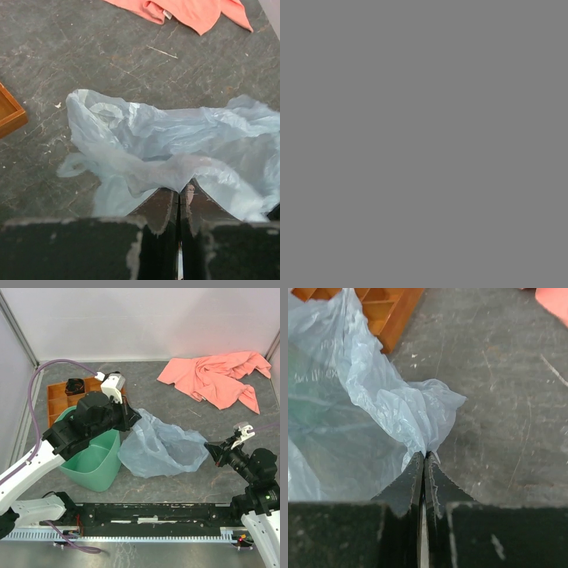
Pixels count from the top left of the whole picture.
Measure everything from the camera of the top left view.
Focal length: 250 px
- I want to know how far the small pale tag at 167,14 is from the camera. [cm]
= 52.2
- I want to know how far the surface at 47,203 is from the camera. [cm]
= 39.2
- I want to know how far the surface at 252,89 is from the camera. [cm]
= 56.9
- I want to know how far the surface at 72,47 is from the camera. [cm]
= 45.9
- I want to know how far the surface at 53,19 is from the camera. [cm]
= 46.1
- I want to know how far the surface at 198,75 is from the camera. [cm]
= 52.7
